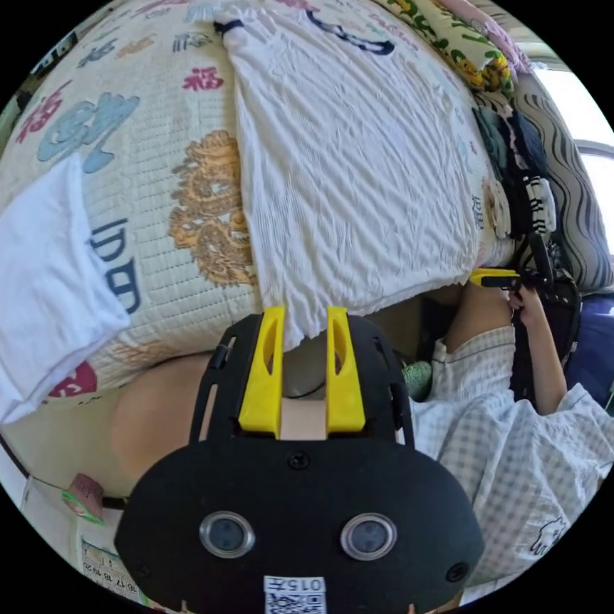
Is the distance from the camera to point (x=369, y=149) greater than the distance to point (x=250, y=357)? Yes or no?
yes
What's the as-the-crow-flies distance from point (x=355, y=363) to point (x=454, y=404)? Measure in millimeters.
~408 mm
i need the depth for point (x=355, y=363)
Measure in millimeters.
~83 mm
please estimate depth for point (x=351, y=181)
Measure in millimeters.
~243 mm
